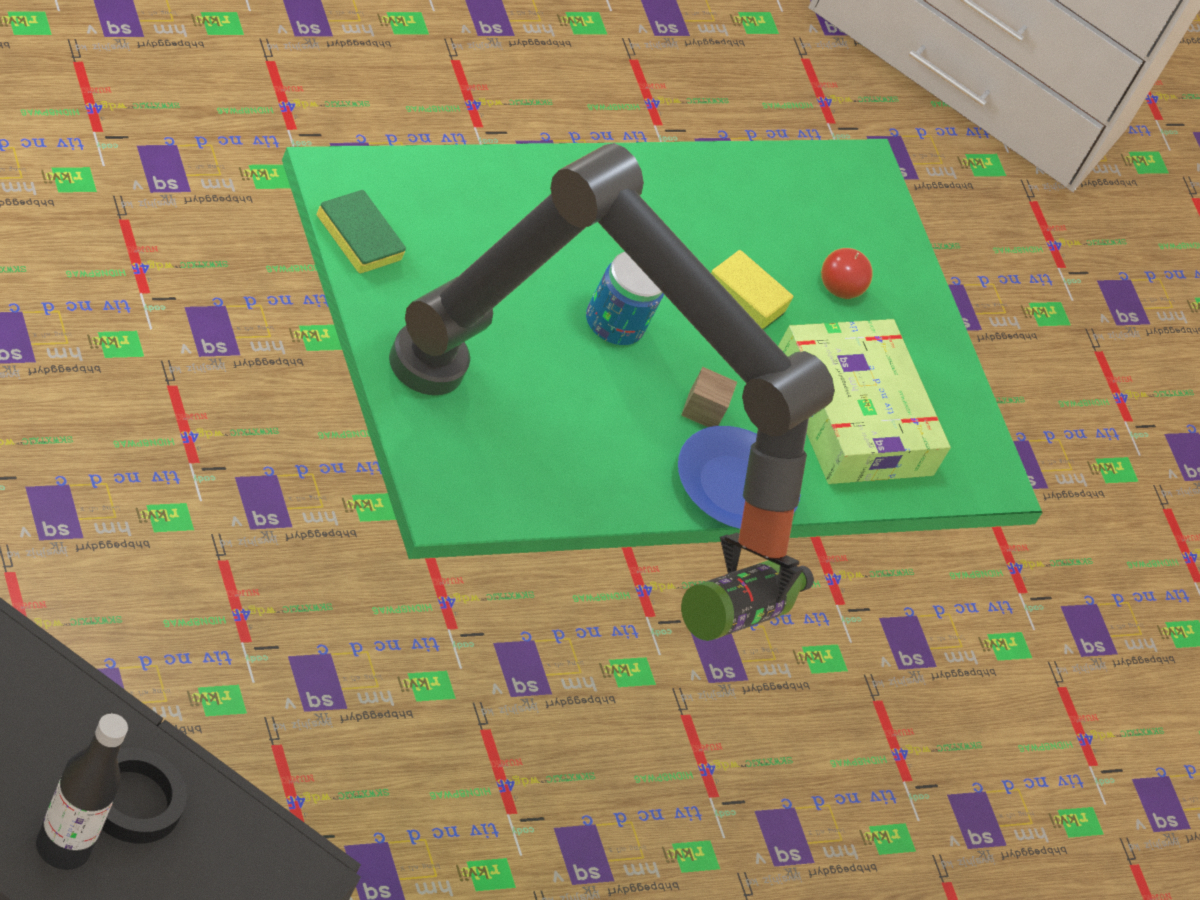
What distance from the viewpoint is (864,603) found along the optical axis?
21.789 feet

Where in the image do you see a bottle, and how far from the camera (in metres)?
[739,600], 5.163 metres

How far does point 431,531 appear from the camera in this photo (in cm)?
532.9

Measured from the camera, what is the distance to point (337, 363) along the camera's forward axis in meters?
6.600

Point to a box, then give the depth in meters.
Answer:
[870, 404], 5.607 meters

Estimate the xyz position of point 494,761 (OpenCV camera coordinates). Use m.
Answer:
(-0.150, 0.442, 6.236)

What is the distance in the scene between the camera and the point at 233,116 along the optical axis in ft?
22.451

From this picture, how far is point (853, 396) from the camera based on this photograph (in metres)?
5.606

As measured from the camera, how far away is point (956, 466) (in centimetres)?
567.5

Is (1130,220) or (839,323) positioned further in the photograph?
(1130,220)

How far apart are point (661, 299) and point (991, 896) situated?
49.59 inches

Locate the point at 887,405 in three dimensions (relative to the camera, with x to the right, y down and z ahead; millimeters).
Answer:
(368, -57, 5616)

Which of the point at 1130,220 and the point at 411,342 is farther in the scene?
the point at 1130,220

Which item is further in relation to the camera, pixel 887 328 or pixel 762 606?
pixel 887 328

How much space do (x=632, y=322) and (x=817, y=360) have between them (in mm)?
489

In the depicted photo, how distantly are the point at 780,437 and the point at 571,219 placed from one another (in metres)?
0.353

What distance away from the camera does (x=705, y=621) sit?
5165 millimetres

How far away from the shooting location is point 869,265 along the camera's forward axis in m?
5.769

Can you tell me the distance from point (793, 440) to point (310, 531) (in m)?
1.412
